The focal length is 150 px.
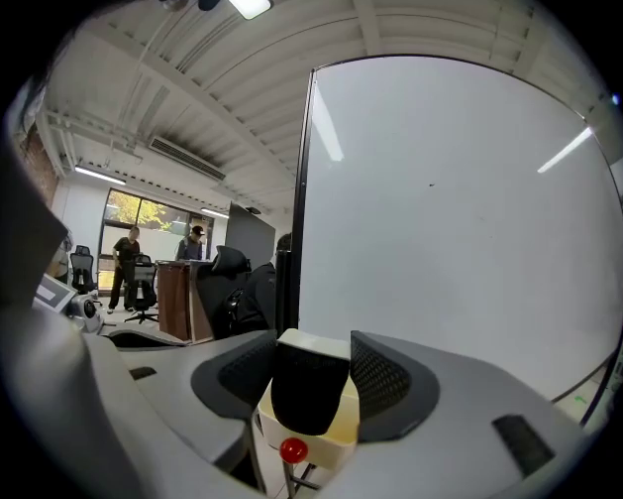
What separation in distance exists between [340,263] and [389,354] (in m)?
0.150

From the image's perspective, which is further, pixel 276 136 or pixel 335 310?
pixel 276 136

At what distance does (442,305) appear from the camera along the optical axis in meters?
0.146

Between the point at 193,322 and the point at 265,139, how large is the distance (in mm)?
3338

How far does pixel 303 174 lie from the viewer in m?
0.256

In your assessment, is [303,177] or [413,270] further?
[303,177]

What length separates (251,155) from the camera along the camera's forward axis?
9.702 ft

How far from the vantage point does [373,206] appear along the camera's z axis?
0.199m

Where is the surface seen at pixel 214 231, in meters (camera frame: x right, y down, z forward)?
(-3.537, -0.652, 4.897)

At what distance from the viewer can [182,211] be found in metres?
4.394

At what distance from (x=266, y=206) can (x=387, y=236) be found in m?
5.460

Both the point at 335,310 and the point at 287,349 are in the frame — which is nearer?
the point at 287,349

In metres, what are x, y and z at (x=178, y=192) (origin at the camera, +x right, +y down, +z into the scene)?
(-4.395, -1.871, 3.835)

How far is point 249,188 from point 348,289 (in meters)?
4.989

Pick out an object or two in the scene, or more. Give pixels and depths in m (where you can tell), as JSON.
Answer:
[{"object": "box", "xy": [345, 432]}, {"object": "eraser", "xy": [309, 389], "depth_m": 0.084}, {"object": "small red knob", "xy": [290, 451]}]

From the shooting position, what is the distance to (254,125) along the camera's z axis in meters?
2.232

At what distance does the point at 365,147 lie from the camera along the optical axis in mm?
215

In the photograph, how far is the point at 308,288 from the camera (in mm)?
221
